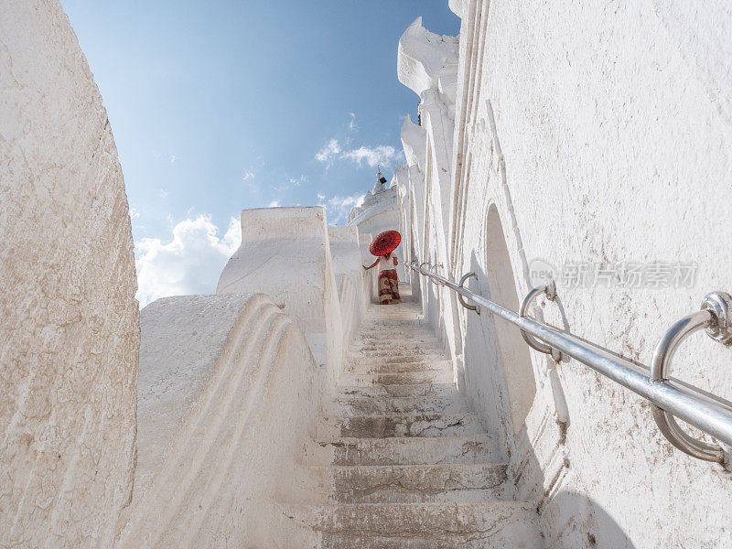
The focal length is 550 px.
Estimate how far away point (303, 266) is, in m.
5.21
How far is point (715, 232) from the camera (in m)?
1.72
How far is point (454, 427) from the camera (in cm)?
435.9
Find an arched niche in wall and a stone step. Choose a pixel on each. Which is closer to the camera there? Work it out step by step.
Arched niche in wall: pixel (502, 327), depth: about 382.6 cm
Stone step: pixel (415, 483), depth: about 344.0 cm
Depths: 344.0 < 382.6
Closer: stone step
